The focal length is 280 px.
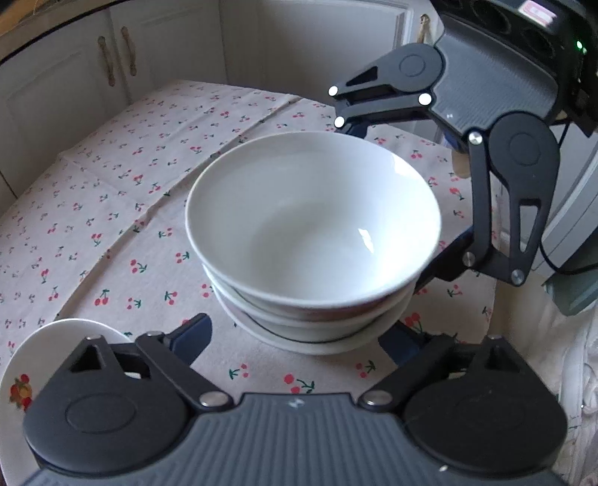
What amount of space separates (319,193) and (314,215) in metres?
0.01

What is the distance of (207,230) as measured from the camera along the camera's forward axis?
12.9 cm

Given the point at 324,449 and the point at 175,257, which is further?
the point at 175,257

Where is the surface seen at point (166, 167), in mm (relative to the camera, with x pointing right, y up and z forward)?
(-146, 92, 277)

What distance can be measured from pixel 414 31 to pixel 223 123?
51.5 cm

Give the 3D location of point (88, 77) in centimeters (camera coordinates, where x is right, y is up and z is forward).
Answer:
(-48.4, 40.1, 41.3)

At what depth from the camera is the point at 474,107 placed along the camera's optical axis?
0.11 meters

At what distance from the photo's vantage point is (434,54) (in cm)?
12.4

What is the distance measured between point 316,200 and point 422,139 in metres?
0.23

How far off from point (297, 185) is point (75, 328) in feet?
0.54

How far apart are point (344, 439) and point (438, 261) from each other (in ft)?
0.37

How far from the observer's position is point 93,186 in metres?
0.27

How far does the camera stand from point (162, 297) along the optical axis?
18.7cm

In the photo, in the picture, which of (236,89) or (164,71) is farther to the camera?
(164,71)

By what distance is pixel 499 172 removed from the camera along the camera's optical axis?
10.6 centimetres

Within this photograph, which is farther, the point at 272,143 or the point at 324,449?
the point at 272,143

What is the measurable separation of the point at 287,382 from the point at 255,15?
88.6 cm

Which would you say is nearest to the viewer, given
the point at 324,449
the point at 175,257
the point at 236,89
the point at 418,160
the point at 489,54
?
the point at 324,449

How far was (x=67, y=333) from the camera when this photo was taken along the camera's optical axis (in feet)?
0.42

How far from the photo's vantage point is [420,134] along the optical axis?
25.30 inches

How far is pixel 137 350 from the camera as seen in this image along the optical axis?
8.4cm

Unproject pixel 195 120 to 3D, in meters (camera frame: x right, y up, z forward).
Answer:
(-0.140, 0.179, 0.338)

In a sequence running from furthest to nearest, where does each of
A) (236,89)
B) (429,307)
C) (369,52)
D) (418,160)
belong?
1. (369,52)
2. (236,89)
3. (418,160)
4. (429,307)
